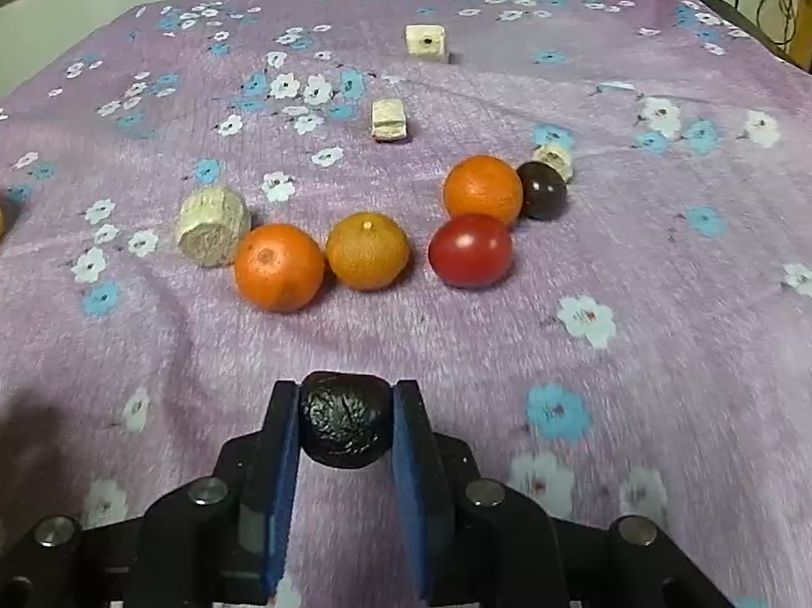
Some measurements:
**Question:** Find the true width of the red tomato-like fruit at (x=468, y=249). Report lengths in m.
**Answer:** 0.031 meters

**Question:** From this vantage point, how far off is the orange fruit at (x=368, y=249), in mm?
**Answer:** 182 millimeters

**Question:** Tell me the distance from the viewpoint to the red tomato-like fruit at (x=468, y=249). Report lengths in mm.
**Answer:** 176 millimeters

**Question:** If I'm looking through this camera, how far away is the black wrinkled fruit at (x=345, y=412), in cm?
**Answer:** 10.4 centimeters

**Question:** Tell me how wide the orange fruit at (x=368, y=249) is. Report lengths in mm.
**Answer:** 30 millimeters

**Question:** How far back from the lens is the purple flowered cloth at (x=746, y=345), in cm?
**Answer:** 14.3 centimeters

